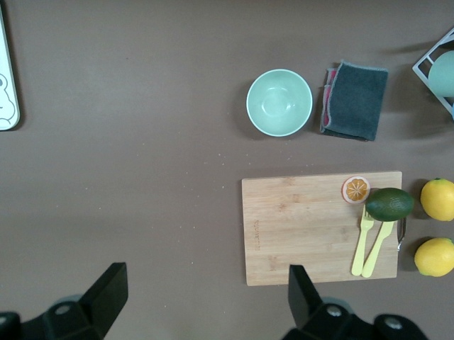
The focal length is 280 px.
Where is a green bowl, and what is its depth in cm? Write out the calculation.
Pixel: (279, 95)
Edges: (279, 69), (279, 136)
Apparent size = 136 − 69 = 67 px
True size ≈ 12.0 cm
Distance from the camera = focal length × true size ÷ apparent size = 280 × 12.0 ÷ 67 = 50.1 cm
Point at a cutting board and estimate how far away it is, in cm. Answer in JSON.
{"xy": [300, 222], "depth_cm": 57.3}
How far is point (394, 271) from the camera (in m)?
0.592
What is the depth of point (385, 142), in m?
0.560
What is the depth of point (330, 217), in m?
0.571
